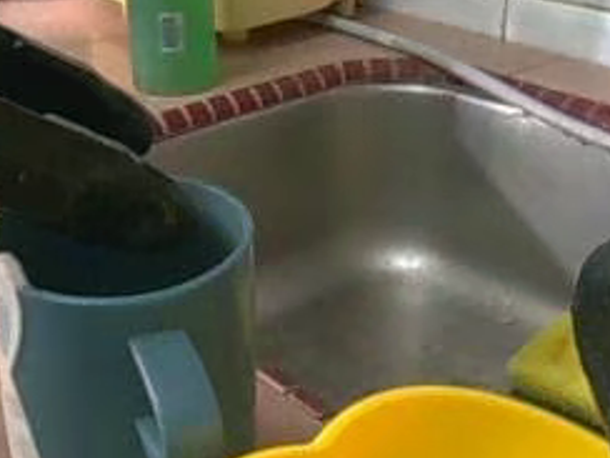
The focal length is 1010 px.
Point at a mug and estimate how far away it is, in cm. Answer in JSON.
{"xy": [126, 369], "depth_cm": 25.6}
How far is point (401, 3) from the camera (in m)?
0.82
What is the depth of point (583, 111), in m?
0.62
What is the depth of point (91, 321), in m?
0.25
